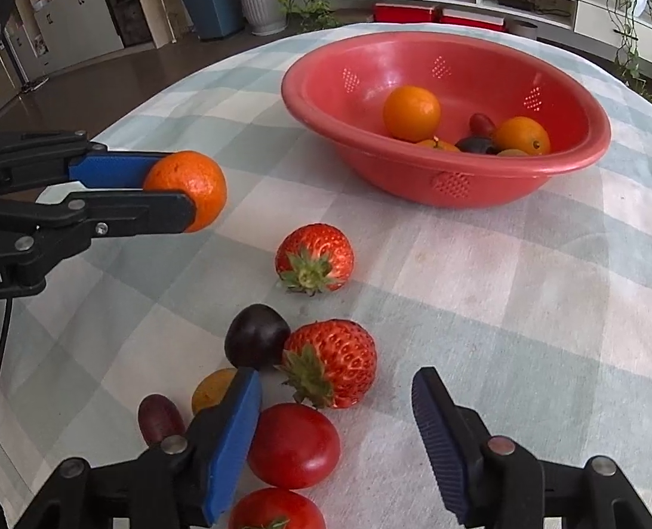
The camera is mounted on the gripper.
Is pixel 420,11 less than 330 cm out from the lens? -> yep
